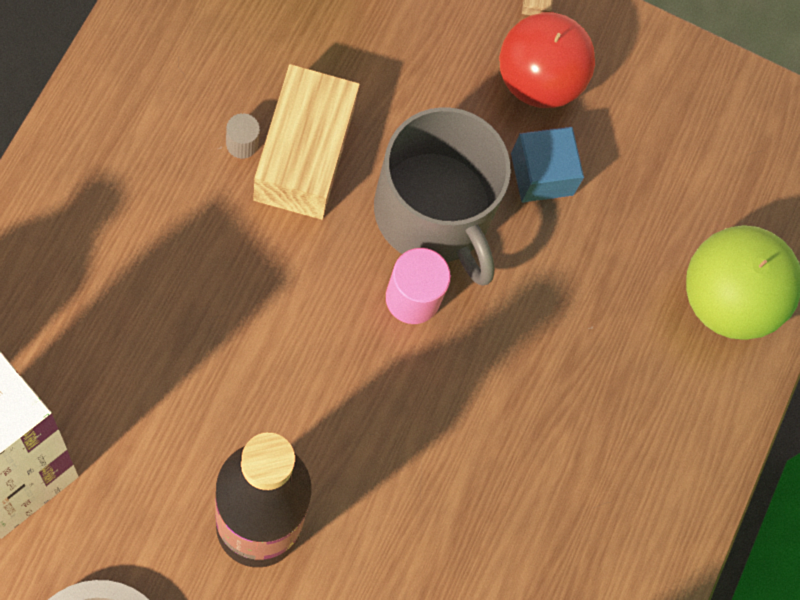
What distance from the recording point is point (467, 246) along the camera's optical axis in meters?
1.20

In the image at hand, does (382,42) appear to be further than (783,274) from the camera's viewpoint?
Yes

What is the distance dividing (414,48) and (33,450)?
1.524ft

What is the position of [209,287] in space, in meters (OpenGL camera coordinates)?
(-0.141, 0.009, -1.192)

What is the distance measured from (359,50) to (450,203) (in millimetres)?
145

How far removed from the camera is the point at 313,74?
120.1cm

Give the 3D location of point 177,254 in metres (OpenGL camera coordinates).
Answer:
(-0.165, 0.034, -1.197)

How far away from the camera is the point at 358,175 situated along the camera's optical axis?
123.1 centimetres

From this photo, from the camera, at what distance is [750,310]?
3.809 ft

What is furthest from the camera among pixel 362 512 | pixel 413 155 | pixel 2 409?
pixel 413 155

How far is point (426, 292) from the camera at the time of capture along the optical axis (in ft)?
3.77

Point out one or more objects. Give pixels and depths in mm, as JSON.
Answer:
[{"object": "block", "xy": [305, 142], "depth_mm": 1184}, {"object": "mug", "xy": [443, 186], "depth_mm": 1232}]

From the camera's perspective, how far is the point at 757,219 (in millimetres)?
1256

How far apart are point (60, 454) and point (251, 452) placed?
185 millimetres

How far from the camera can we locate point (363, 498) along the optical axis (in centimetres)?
115.8

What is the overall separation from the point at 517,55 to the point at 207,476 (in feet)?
1.27

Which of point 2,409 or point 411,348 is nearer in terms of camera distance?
point 2,409

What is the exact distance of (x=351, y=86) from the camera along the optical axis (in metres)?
1.20
